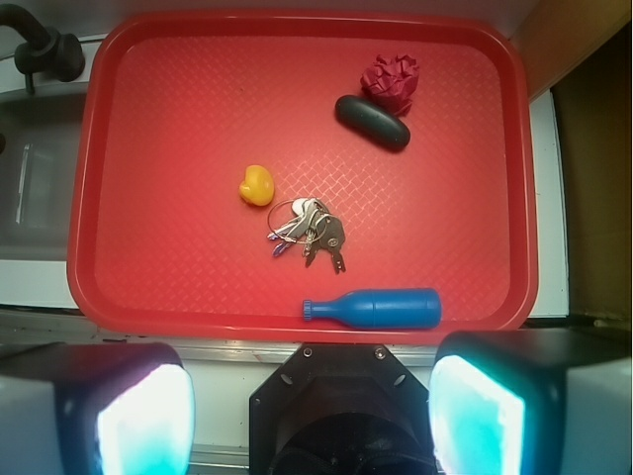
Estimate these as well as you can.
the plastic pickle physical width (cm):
2.6
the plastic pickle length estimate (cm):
7.3
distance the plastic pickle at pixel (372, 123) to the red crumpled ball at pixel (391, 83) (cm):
3.8
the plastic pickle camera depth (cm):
28.3
